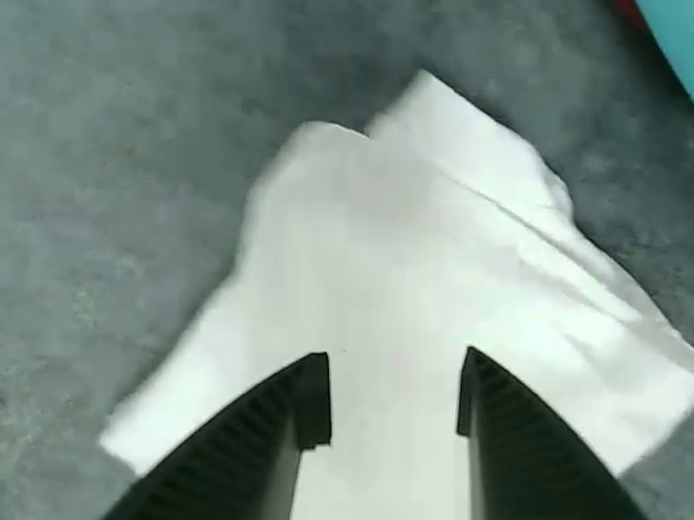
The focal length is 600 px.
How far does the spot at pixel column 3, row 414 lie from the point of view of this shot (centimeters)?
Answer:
24.5 centimetres
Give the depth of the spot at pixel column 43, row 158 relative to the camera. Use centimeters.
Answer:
24.0 centimetres
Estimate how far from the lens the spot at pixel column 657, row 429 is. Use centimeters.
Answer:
21.1 centimetres
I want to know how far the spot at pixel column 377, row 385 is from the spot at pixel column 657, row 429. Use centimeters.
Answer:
10.1 centimetres
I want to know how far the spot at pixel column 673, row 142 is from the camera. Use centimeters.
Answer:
20.7 centimetres
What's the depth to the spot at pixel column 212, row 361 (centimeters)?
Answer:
23.2 centimetres
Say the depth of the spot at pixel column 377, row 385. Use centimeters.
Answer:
22.4 centimetres
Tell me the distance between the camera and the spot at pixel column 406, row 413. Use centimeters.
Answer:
22.3 centimetres
